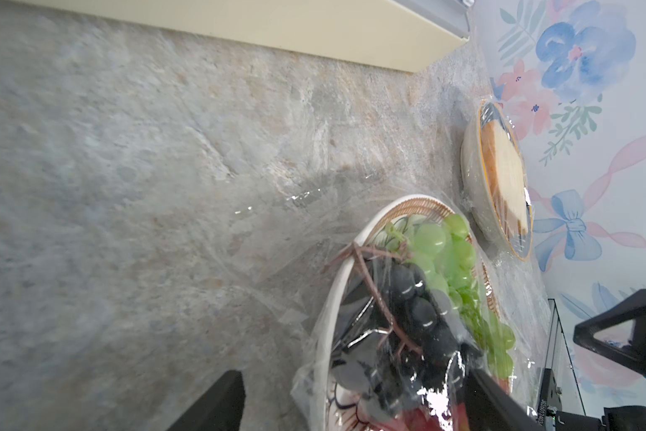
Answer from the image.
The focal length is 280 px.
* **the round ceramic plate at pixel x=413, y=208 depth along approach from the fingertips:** 8.7 cm
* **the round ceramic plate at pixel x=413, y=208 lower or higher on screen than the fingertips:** higher
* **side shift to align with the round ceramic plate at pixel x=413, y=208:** right: 3.3 cm
